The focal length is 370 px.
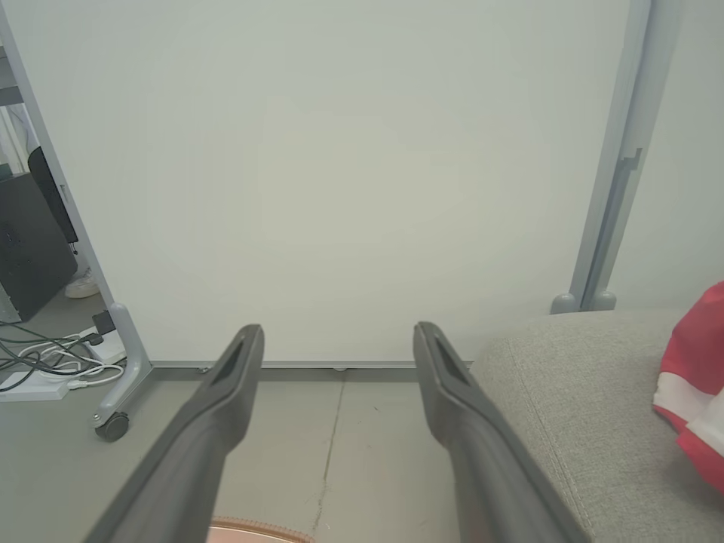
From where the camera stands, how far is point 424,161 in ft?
2.16

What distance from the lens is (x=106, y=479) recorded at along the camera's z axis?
25.61 inches

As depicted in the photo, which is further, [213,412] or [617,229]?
[617,229]

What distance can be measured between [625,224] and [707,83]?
23.2 centimetres

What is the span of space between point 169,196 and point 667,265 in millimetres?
951

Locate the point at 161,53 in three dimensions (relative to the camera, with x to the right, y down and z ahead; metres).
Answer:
(-0.324, -0.352, 0.594)

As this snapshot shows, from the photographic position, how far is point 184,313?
2.634 ft

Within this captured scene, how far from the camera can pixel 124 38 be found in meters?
0.58

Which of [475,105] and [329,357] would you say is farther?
[329,357]

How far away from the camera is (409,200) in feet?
2.25

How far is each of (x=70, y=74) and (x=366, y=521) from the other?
907 mm

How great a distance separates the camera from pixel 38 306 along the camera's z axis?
1332mm

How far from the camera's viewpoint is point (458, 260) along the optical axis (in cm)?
73.1

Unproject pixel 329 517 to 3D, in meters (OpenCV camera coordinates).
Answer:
(-0.053, 0.415, 0.582)

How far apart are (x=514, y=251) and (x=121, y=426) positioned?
90.4 cm

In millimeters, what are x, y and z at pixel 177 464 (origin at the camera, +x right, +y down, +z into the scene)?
(-34, 35, 62)

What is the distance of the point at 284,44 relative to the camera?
588 mm

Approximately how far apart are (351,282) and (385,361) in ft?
0.71

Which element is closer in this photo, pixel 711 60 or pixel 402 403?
pixel 711 60

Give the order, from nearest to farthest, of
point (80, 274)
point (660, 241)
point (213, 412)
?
point (213, 412) < point (660, 241) < point (80, 274)

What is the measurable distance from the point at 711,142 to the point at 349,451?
0.82 m

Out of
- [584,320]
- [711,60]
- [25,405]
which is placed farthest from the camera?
[25,405]

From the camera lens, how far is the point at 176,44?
589mm
